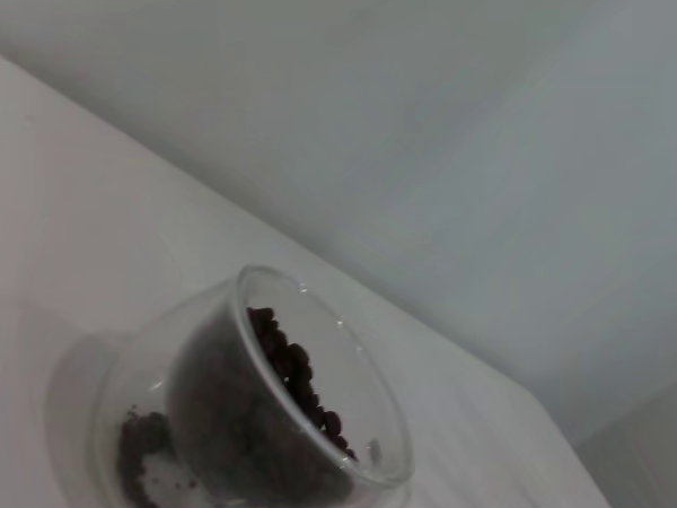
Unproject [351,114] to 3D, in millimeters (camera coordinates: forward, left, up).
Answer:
(493, -9, 100)

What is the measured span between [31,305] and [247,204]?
0.272 meters

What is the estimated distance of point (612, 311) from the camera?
82.7cm

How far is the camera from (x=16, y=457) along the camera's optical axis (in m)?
0.206

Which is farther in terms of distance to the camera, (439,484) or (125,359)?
(439,484)

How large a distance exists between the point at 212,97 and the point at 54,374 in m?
0.247

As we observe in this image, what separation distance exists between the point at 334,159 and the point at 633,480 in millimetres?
736

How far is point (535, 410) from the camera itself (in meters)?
0.861

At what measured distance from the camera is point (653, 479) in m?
0.963

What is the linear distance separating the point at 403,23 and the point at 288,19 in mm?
80

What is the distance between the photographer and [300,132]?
1.599 feet

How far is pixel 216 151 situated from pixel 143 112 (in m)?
0.058

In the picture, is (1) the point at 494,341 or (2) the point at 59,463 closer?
(2) the point at 59,463

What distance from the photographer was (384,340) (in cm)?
56.5

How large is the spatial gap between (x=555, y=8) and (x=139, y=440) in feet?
1.334

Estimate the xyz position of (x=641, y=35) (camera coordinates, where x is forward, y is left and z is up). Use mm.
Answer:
(533, -231, 167)

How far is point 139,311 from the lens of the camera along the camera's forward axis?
1.009 feet

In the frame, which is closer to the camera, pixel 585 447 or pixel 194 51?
pixel 194 51

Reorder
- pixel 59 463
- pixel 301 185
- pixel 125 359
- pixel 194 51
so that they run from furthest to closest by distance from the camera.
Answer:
pixel 301 185 > pixel 194 51 > pixel 125 359 > pixel 59 463

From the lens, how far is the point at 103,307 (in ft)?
0.948

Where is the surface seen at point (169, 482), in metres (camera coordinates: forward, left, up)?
(0.241, 0.059, -0.080)

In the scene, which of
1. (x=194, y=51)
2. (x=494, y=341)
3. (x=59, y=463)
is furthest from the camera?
(x=494, y=341)

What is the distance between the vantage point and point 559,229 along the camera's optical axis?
67.9cm
